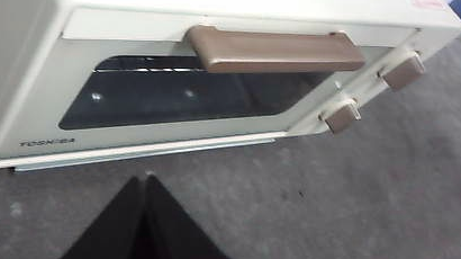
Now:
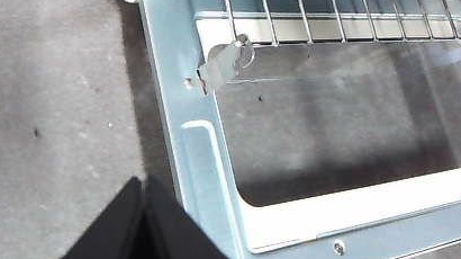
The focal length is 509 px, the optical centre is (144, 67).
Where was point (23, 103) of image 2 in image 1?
out of view
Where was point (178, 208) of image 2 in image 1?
on the gripper
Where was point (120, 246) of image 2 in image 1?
on the gripper
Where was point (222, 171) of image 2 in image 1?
out of view
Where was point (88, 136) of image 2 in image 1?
out of view
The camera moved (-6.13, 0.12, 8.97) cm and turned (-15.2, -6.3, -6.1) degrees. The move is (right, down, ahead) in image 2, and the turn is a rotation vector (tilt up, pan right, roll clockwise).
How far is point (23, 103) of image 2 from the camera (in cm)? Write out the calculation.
In image 1: out of view, so can't triangulate
Depth by eye ≈ 26.8 cm
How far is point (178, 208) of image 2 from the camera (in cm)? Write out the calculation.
In image 1: it moves with the camera, so can't triangulate
Depth by eye ≈ 10.0 cm
